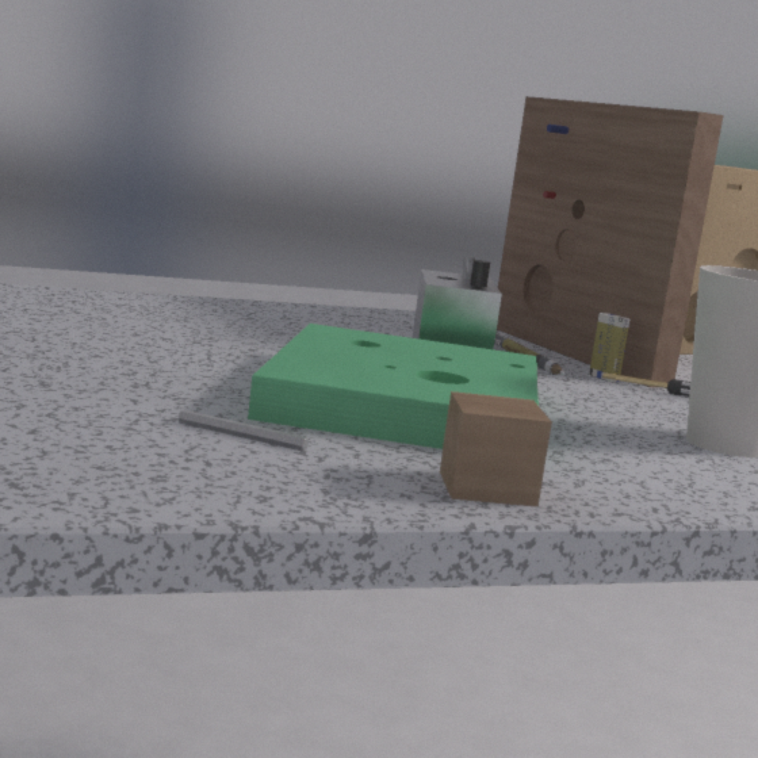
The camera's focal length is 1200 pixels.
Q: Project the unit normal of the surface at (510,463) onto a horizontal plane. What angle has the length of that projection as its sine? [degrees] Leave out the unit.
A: 90
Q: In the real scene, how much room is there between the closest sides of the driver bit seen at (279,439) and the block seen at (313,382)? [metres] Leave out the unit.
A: 0.030
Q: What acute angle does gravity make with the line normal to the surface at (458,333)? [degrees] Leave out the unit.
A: 90
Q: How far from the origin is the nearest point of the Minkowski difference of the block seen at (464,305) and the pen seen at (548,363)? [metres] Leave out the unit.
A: 0.029
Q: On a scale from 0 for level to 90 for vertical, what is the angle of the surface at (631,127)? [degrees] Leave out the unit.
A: 90
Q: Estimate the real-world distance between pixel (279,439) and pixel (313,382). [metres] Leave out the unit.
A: 0.054
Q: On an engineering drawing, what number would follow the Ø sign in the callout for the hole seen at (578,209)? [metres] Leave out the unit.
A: 0.016
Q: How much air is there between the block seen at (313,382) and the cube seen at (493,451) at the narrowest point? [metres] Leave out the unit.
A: 0.036
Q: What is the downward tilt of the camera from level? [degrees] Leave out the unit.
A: 12
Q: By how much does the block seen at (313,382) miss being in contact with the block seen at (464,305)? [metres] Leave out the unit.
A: 0.030
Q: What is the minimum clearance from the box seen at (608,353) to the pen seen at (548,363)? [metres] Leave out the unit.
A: 0.027
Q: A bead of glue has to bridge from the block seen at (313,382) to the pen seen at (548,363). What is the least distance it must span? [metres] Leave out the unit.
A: 0.067
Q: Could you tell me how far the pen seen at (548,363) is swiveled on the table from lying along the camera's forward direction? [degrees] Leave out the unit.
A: 21
